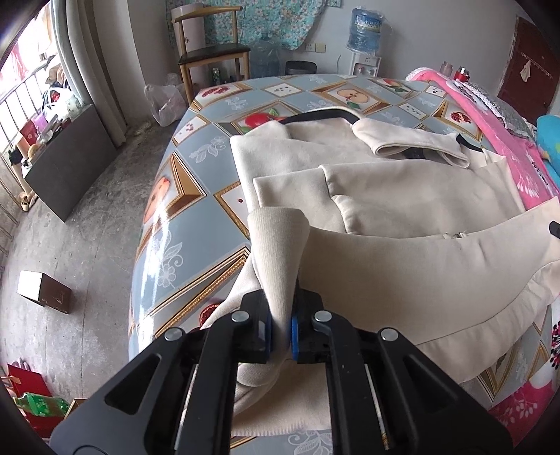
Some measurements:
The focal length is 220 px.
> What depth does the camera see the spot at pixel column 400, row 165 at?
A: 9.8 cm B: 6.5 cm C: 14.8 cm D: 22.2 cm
D
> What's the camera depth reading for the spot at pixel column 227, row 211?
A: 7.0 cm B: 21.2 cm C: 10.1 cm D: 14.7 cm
B
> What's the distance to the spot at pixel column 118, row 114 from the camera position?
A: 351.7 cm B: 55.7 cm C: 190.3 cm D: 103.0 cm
D
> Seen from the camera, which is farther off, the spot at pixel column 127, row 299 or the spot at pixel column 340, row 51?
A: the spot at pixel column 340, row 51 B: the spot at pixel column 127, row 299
A
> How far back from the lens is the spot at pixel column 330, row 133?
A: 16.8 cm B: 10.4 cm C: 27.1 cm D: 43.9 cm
C
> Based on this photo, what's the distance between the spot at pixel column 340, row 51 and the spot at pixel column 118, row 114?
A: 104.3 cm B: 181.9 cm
B
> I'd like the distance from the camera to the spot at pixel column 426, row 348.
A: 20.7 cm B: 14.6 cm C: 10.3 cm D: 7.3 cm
C
